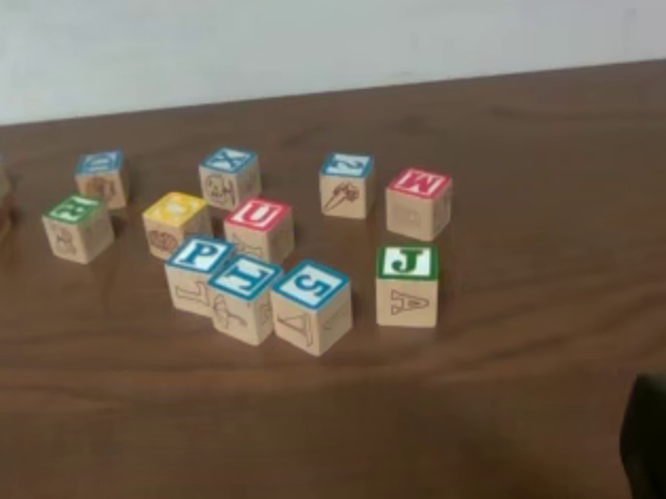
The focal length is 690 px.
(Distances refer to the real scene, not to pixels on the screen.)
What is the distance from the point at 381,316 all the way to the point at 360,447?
77 millimetres

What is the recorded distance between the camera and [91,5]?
54.8 centimetres

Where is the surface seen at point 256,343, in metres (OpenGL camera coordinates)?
(-0.040, -0.048, -0.352)

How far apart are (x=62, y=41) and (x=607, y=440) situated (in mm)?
506

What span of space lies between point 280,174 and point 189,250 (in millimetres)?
142

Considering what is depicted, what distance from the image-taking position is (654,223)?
0.425 meters

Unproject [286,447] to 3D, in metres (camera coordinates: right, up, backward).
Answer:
(-0.021, -0.085, -0.302)

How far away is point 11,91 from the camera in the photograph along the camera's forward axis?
585mm

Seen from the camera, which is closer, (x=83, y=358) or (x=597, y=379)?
(x=597, y=379)

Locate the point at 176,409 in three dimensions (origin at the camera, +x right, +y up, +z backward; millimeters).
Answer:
(-74, -75, -321)

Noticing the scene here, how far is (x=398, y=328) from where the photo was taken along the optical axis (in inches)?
14.17

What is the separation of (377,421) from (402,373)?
32 mm

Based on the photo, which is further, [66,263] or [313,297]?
[66,263]

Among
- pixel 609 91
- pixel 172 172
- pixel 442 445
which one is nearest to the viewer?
pixel 442 445

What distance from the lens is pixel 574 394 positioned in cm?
32.2

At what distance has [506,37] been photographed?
0.600 meters

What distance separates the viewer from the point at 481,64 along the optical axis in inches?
24.15

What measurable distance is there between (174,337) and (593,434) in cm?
20.1

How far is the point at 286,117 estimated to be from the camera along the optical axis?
1.889 feet

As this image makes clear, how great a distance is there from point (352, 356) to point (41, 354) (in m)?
0.163

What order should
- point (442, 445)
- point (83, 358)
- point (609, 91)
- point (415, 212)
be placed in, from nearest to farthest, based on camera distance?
1. point (442, 445)
2. point (83, 358)
3. point (415, 212)
4. point (609, 91)

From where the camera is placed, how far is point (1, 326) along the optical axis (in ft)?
1.218

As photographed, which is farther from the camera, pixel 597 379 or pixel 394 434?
pixel 597 379
